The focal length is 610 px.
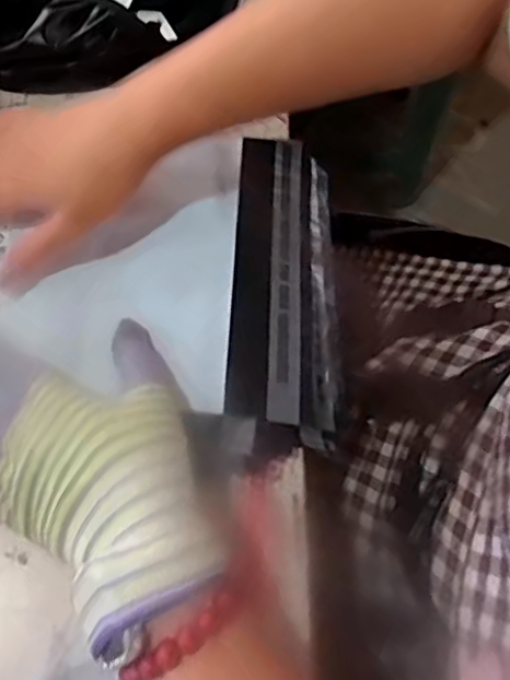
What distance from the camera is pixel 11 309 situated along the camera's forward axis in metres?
0.38

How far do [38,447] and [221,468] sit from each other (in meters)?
0.10

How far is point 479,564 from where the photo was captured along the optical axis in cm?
34.3

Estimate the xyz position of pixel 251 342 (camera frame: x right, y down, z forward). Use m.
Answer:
(-0.004, -0.002, 0.394)

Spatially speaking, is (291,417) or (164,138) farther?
(291,417)

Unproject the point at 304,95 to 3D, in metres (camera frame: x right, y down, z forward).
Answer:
(0.030, -0.146, 0.352)

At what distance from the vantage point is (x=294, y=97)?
352 mm

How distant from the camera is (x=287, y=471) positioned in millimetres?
384

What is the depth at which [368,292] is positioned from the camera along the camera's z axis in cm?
69.2

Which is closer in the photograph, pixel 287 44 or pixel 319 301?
pixel 287 44

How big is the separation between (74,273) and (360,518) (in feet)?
0.84

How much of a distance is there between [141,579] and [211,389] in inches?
4.60

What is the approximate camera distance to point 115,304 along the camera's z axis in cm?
38.6

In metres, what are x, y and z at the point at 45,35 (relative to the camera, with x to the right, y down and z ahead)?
(-0.157, -0.228, 0.408)

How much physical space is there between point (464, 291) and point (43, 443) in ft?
1.47

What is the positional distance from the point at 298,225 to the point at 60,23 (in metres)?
0.24

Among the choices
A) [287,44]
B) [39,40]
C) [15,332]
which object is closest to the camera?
[287,44]

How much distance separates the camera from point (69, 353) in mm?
369

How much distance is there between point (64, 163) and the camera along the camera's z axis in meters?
0.34

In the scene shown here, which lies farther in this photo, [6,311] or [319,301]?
[319,301]

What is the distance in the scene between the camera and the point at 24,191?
1.141 feet

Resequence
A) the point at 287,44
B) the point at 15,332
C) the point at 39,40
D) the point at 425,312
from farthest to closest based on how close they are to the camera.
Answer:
the point at 425,312, the point at 39,40, the point at 15,332, the point at 287,44

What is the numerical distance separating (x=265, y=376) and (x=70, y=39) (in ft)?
0.93
